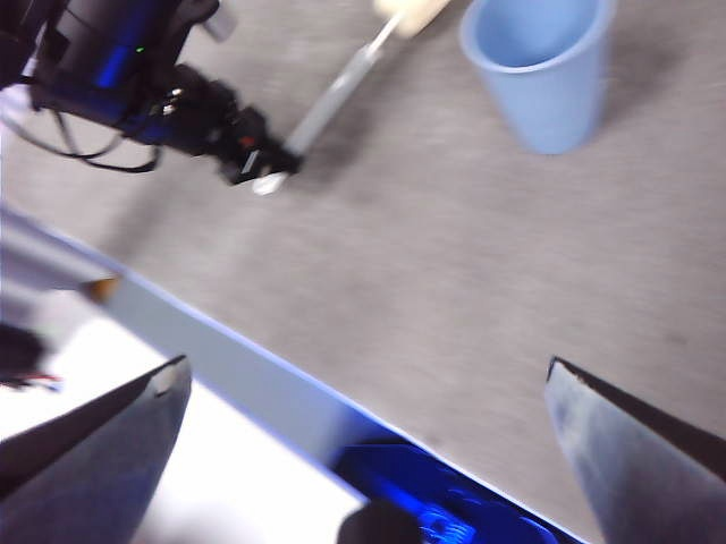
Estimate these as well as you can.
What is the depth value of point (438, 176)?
About 416 mm from the camera.
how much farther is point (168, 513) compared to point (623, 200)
Looks like 59 mm.
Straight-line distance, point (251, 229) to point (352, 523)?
Somewhere around 386 mm.
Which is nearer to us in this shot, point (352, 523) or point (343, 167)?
Point (352, 523) is the nearer one.
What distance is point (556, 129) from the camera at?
Maybe 339 mm.
